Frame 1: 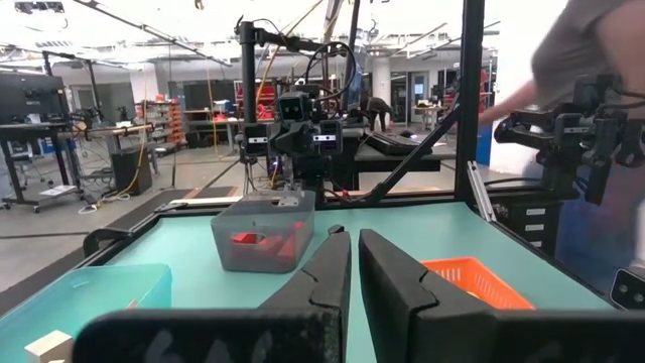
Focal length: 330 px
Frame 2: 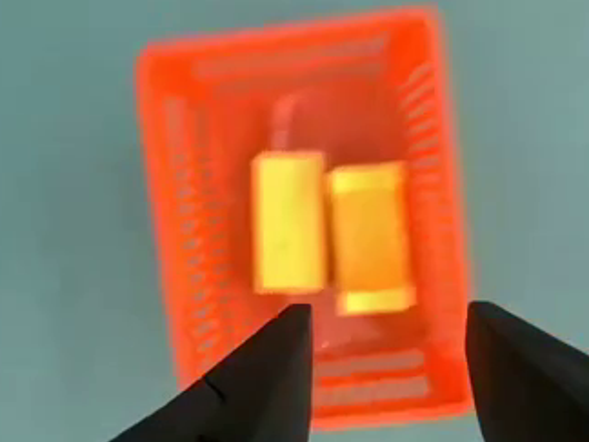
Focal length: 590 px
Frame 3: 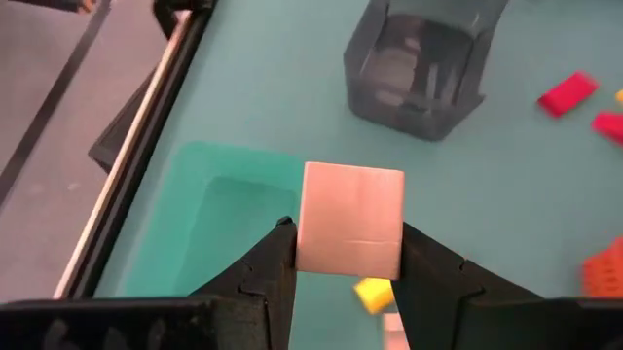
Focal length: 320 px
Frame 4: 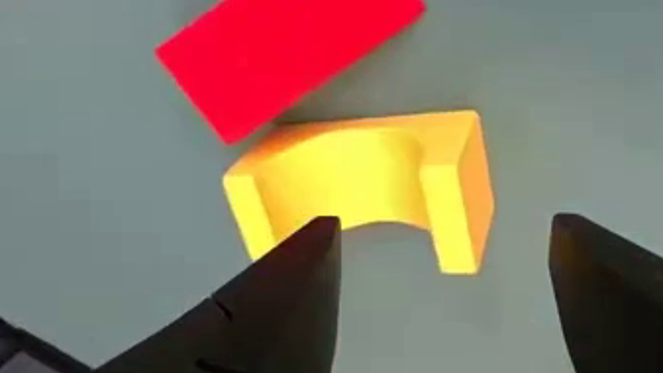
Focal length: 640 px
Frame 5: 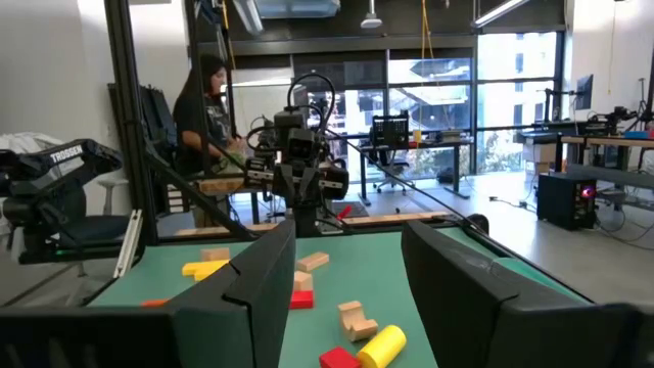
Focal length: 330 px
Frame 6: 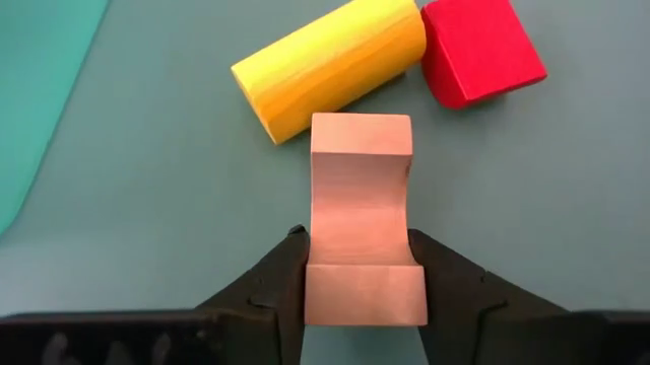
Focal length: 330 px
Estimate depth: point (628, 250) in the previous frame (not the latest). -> 9.1 ft.
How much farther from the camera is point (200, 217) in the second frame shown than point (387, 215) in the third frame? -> 0.6 ft.
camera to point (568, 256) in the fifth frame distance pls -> 9.0 ft.
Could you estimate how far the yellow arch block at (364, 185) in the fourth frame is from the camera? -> 0.5 ft.
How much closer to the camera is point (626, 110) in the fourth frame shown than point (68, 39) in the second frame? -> 0.5 ft.
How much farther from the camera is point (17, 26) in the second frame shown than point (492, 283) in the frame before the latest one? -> 0.7 ft.
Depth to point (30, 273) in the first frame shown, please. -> 6.7 ft.
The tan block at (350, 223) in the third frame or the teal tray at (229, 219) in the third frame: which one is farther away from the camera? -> The teal tray.
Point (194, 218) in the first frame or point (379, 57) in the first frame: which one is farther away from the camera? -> Point (379, 57) in the first frame.
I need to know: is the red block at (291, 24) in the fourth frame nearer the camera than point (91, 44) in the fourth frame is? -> Yes.
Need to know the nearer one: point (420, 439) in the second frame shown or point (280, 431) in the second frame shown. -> Point (280, 431) in the second frame shown.
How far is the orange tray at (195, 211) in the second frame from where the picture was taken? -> 0.8 ft.
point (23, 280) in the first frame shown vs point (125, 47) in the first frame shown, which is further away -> Point (125, 47) in the first frame shown.
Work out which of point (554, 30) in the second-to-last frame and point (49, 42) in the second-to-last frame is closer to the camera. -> Point (49, 42) in the second-to-last frame.
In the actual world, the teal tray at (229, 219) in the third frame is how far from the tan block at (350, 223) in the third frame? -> 0.9 ft.
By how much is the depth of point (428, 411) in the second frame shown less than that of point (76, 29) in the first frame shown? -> 12.5 ft.
